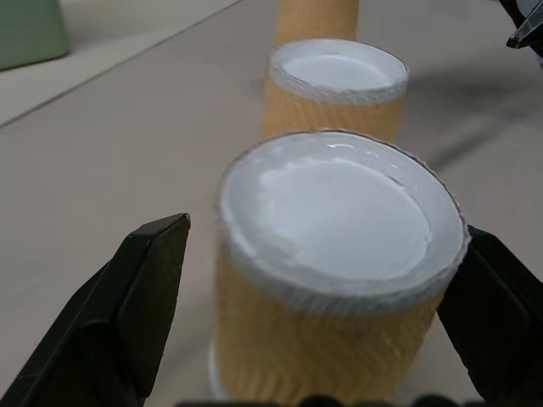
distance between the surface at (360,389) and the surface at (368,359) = 1 centimetre
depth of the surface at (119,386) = 6 centimetres
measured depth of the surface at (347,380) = 7 centimetres
